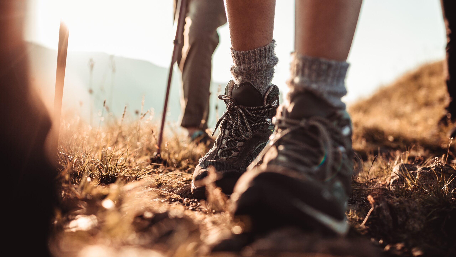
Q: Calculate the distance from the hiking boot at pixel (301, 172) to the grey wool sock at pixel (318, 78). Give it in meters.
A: The distance is about 0.15 m.
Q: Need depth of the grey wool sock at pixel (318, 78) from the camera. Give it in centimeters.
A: 51 cm.
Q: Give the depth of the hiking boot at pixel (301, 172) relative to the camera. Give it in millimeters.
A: Looks like 473 mm.
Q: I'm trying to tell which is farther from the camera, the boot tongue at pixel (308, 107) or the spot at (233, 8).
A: I think the spot at (233, 8).
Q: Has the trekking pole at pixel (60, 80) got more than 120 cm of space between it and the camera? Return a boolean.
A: false
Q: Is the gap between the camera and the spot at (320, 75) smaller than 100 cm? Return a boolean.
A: true
